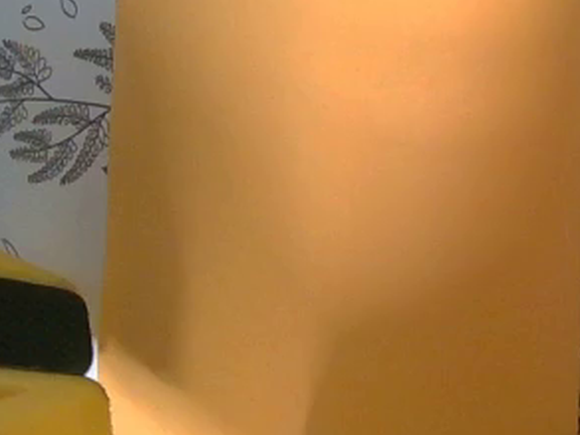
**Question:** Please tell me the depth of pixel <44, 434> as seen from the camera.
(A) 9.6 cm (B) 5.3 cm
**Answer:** A

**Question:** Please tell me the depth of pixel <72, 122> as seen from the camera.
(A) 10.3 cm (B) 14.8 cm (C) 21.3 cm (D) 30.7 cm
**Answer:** B

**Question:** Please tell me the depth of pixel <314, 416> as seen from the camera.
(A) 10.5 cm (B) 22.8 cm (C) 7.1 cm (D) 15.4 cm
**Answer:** A

